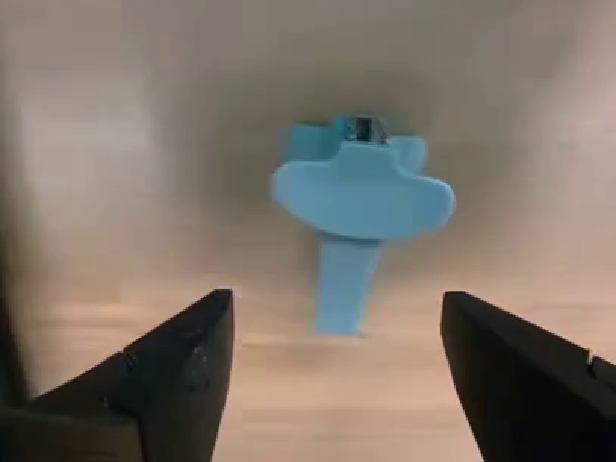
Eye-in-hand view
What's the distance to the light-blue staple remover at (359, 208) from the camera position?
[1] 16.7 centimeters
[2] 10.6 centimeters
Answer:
[2] 10.6 centimeters
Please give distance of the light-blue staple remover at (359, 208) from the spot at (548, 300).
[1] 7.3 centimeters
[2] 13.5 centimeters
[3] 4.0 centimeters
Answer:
[1] 7.3 centimeters
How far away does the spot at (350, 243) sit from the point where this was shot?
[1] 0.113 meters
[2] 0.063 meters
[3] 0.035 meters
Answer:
[1] 0.113 meters
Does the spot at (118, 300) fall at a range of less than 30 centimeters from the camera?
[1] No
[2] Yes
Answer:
[2] Yes
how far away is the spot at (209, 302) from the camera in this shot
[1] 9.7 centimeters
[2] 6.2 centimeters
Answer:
[1] 9.7 centimeters
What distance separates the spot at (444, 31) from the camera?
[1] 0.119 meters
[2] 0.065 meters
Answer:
[1] 0.119 meters
